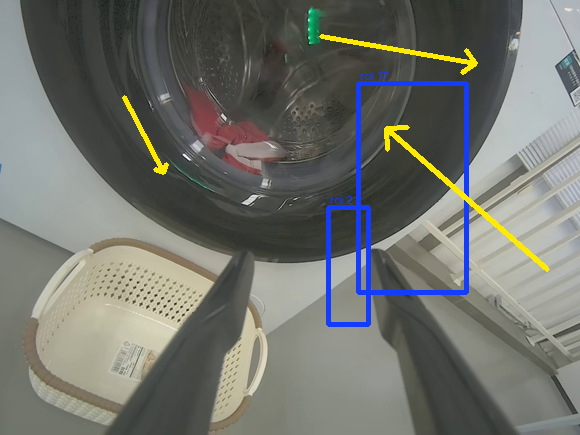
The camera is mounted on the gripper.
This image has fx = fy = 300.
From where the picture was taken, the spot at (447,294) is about 170 centimetres away.
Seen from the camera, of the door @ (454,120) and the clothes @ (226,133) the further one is the clothes.
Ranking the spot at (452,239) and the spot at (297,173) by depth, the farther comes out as the spot at (452,239).
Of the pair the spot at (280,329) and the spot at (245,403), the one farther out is the spot at (280,329).
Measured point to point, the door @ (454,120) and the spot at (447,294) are 168 centimetres apart.
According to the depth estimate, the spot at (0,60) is 35 centimetres from the camera.
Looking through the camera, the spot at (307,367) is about 73 centimetres away.
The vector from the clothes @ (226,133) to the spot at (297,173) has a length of 12 centimetres.
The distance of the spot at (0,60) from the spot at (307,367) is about 78 centimetres.
